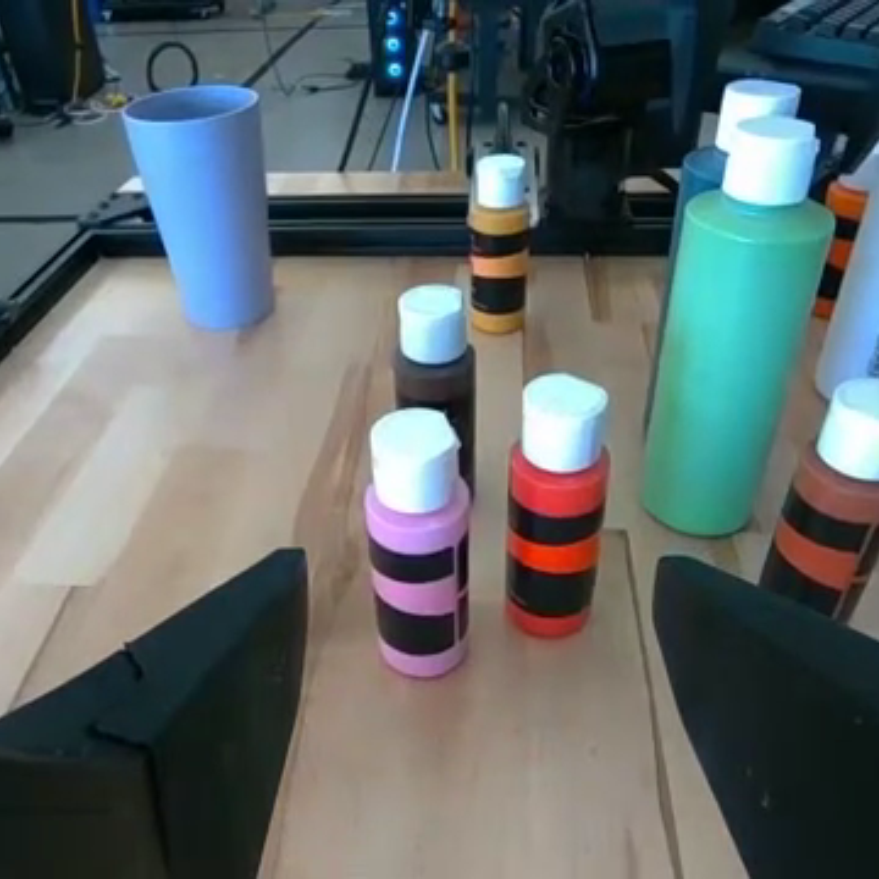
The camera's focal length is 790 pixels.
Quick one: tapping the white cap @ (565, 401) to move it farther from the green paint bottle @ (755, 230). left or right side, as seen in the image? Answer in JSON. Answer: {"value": "right"}
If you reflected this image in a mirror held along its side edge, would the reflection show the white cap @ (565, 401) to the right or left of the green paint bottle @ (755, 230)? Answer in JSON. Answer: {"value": "right"}
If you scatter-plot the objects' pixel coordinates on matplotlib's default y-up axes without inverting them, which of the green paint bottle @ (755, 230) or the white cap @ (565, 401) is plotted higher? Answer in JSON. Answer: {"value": "the white cap"}
